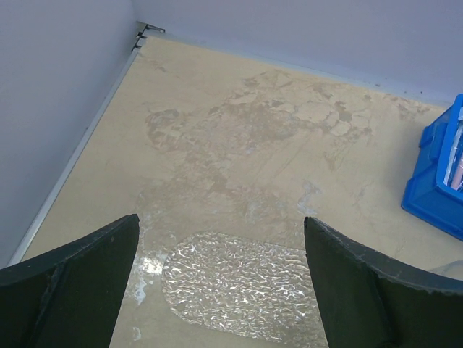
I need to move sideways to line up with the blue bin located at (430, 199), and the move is 11.1 inches right.
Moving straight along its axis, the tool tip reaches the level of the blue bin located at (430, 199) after 6.1 inches.
